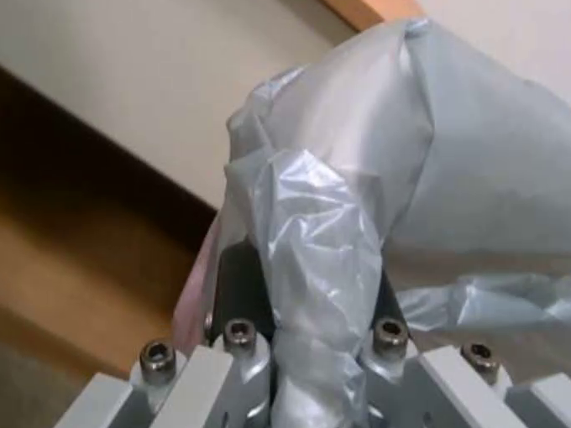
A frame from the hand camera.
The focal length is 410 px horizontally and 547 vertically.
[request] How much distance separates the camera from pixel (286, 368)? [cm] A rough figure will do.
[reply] Somewhere near 10 cm.
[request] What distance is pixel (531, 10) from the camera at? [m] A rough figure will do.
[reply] 0.59 m.
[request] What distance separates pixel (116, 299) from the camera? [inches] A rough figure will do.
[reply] It's roughly 19 in from the lens.
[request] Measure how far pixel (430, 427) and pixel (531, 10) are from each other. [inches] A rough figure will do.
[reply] Roughly 25 in.
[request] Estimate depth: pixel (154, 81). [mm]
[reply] Roughly 286 mm from the viewpoint.
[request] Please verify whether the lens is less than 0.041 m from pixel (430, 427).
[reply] no
